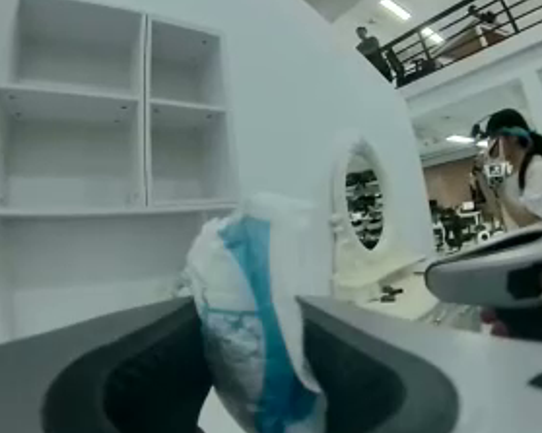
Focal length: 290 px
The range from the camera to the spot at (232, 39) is 1.214 metres.
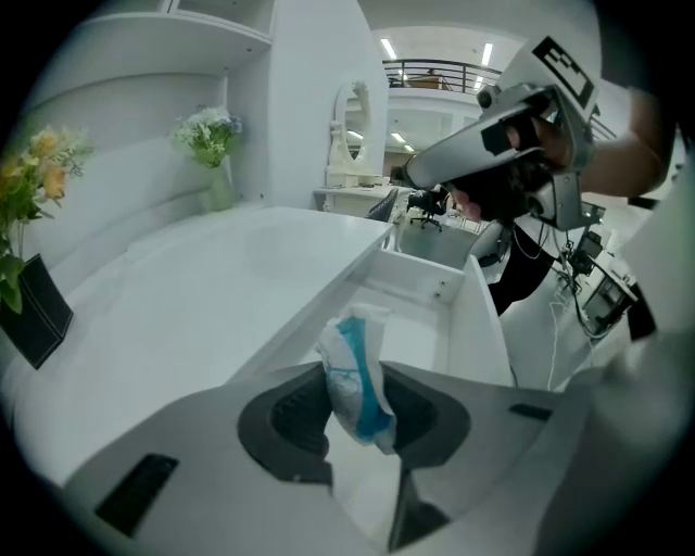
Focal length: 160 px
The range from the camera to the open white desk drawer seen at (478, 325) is 0.170 metres.
